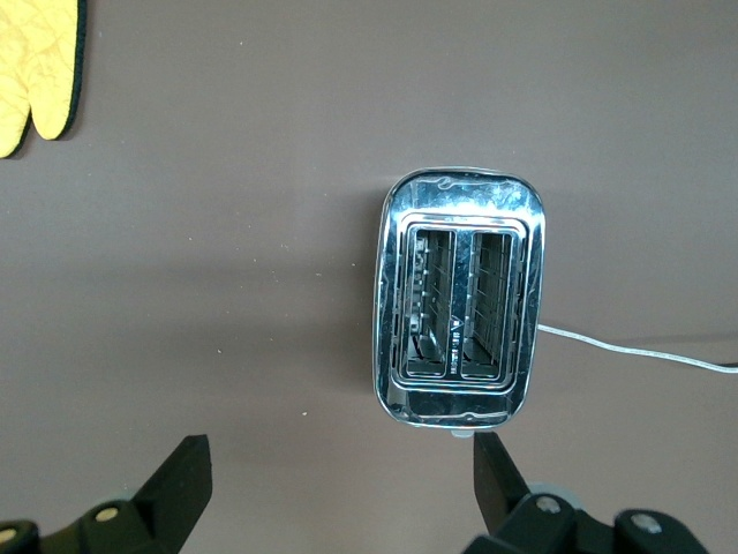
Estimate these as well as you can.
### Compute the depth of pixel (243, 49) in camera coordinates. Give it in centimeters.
Around 55.1 cm.

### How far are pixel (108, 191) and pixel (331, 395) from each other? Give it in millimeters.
Around 396 mm.

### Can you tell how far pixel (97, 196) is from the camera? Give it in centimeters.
Around 57.3 cm.

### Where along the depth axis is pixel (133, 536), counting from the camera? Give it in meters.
Around 0.096 m.

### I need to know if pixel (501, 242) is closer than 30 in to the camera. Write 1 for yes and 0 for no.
1

